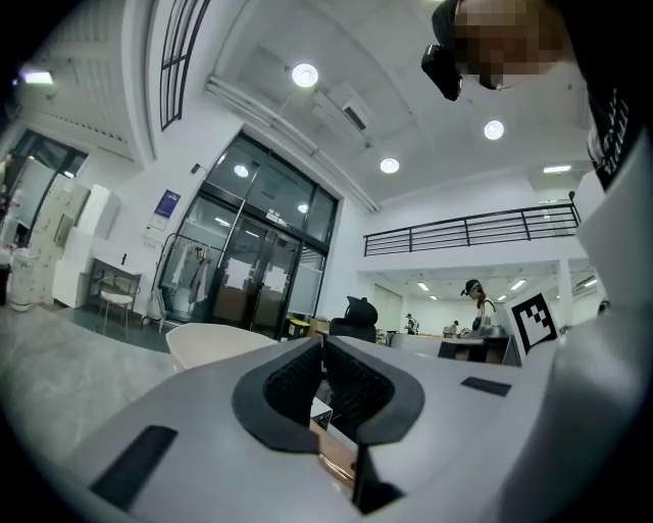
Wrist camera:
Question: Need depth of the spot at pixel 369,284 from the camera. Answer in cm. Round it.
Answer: 483 centimeters

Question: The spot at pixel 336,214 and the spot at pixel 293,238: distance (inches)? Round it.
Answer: 68 inches

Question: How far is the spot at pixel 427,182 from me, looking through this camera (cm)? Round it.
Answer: 366 centimeters

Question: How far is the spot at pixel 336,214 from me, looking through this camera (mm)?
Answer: 4471 millimeters

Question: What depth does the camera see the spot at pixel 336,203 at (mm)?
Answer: 4566 millimeters

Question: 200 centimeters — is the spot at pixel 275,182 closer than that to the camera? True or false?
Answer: false

